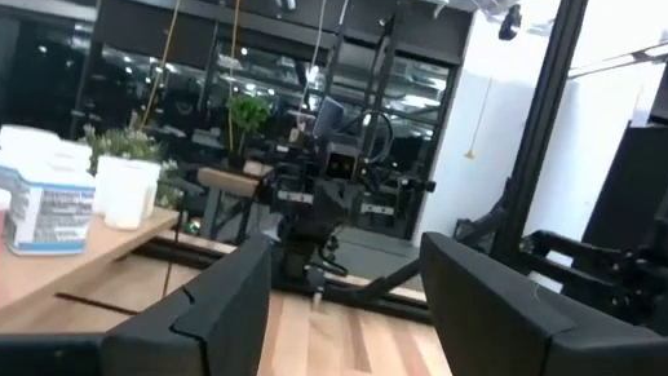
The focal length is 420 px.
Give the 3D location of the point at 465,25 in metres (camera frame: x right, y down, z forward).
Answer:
(1.350, -1.680, 4.364)

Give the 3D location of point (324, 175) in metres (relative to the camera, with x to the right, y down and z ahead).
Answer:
(-0.015, -0.020, 0.635)

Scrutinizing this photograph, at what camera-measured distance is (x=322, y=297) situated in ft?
2.54

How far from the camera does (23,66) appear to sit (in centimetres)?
375.6

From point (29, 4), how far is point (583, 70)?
5.03m

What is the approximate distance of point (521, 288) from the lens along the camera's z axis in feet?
0.25

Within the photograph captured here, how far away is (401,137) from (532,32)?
5.752ft

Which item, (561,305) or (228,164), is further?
(228,164)

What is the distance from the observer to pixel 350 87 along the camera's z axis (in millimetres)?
4253

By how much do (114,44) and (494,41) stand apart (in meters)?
3.86

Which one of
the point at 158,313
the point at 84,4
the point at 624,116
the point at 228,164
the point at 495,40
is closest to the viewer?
the point at 158,313

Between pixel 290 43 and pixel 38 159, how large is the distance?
406.9 cm

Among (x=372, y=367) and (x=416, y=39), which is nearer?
(x=372, y=367)

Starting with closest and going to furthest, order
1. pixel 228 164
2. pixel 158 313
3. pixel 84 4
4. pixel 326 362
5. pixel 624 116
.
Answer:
pixel 158 313 → pixel 326 362 → pixel 228 164 → pixel 624 116 → pixel 84 4

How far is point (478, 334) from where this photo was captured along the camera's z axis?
79 millimetres

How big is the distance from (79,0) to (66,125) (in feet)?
3.93

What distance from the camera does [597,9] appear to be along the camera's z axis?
3.49m

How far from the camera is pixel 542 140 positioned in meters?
0.76

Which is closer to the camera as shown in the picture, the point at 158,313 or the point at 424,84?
the point at 158,313

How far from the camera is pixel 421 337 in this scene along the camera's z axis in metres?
0.72

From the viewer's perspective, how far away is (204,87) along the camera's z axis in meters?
4.03

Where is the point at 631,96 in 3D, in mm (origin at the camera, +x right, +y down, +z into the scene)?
(2294, -713, 3359)

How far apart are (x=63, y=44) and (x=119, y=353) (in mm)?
4748
